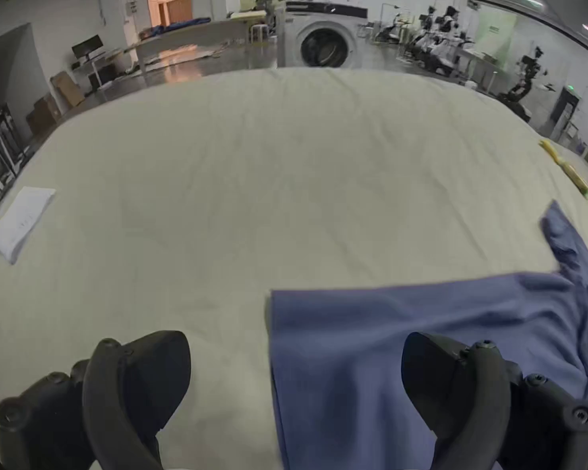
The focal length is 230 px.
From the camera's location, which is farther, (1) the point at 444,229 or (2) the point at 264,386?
(1) the point at 444,229

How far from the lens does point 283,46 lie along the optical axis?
1184mm

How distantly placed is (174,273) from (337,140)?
26.2 centimetres

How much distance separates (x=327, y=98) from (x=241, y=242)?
357 mm

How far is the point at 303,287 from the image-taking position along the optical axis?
6.80 inches

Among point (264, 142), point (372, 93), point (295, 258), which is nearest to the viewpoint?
point (295, 258)

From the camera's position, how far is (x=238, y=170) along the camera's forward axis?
0.822 ft

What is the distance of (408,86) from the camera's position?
0.498m

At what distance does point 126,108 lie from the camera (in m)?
0.413

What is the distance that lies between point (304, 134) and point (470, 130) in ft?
1.303

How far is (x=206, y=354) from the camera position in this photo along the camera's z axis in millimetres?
139

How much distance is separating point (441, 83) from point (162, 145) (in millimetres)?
905

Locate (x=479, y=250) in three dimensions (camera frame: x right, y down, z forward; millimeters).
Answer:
(207, 19, 195)

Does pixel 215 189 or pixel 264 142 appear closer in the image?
pixel 215 189

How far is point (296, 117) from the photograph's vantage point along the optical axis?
333mm

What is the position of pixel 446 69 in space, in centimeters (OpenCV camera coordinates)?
(297.0, -320.8, 289.1)

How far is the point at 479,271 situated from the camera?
181 millimetres

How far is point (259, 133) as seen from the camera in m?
0.300

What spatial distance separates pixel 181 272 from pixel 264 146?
0.191 metres

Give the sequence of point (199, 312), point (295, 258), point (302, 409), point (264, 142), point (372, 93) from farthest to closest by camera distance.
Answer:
point (372, 93) → point (264, 142) → point (295, 258) → point (199, 312) → point (302, 409)

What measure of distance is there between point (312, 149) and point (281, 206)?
10.6 cm

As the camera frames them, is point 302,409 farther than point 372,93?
No

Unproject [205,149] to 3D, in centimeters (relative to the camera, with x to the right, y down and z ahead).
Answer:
(-12.1, -11.5, 27.6)
